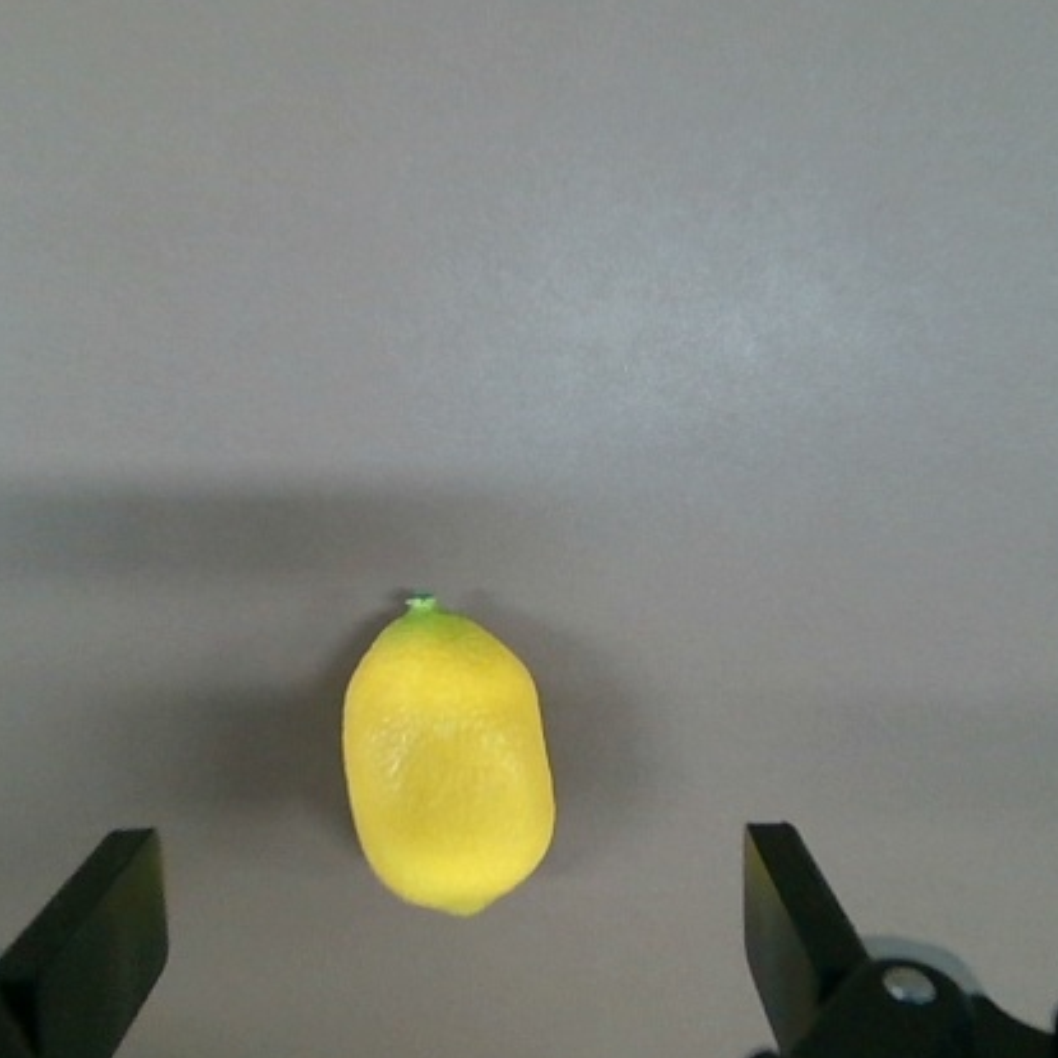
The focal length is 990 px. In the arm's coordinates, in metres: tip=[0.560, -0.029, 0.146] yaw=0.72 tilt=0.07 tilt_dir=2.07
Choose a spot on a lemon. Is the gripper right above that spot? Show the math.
Lemon: at (447, 758)
Going straight down, the gripper lands at: (472, 687)
Error right in the picture ≈ -0.006 m
Error up in the picture ≈ -0.016 m
Picture right, in the arm's axes = (cos(yaw), sin(yaw)) = (cos(0.72), sin(0.72)) = (0.752, 0.659)
Picture up, in the arm's axes = (-sin(yaw), cos(yaw)) = (-0.659, 0.752)
Move = error right × picture right + error up × picture up = -0.006 × (0.752, 0.659) + (-0.016) × (-0.659, 0.752) = (0.006, -0.016) m
Goal = tip + move = (0.560, -0.029) + (0.006, -0.016) = (0.566, -0.045) m
Distance to move = √(0.006² + (-0.016)²) = 0.017 m
Lined up (within 0.02 m)? 0.017 < 0.02, so yes
